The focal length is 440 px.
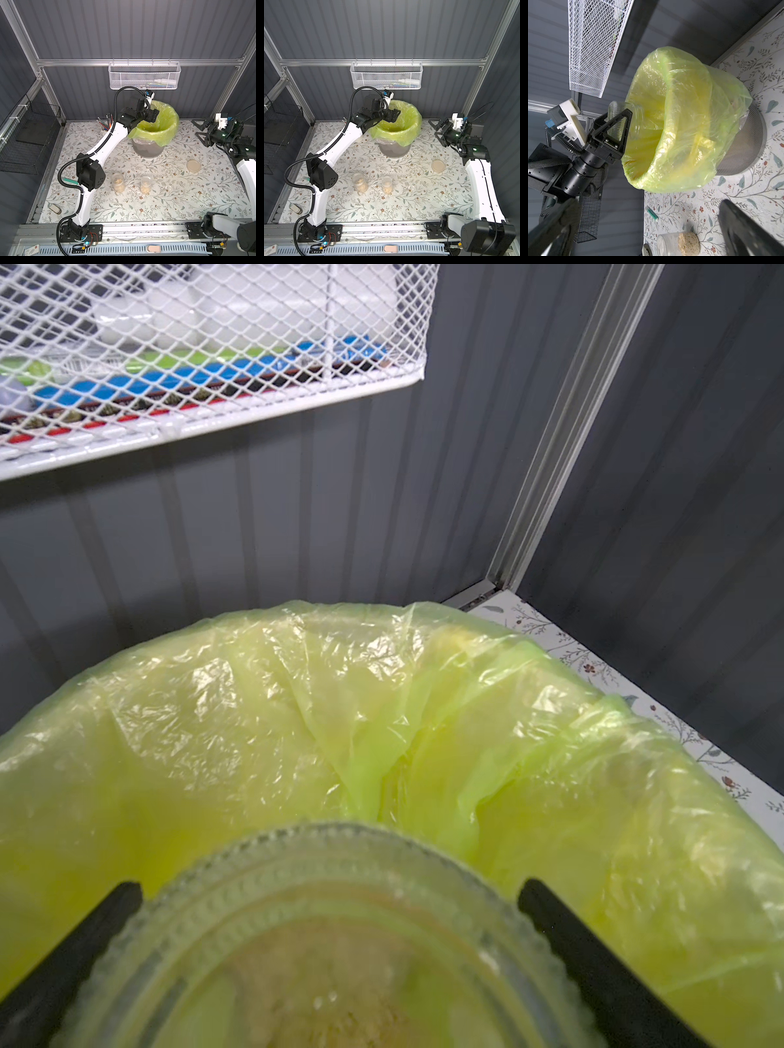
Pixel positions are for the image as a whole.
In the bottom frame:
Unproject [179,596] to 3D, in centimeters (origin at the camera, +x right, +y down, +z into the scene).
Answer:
(-17.6, -4.5, 33.8)

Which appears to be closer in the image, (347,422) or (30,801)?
(30,801)

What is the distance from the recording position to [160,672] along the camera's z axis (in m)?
0.156

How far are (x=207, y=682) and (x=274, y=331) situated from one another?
5.41 inches

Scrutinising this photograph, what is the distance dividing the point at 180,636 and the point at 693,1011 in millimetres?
202

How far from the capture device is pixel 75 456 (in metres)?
0.120

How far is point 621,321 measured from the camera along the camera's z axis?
0.484m

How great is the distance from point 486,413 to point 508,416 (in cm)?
4.2

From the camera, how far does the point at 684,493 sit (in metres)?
0.527

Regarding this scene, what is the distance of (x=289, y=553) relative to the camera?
39.6 centimetres

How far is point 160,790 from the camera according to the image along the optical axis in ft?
0.520

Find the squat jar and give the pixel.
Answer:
(330,854)

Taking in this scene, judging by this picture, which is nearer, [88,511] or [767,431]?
[88,511]

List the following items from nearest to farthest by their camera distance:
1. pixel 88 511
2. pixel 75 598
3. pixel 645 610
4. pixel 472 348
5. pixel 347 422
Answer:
pixel 88 511
pixel 75 598
pixel 347 422
pixel 472 348
pixel 645 610

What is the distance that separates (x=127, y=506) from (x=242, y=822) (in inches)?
8.29

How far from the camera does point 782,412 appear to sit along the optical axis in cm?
45.0

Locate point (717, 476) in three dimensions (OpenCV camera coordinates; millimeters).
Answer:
(324, -171, 501)

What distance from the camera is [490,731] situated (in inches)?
7.32
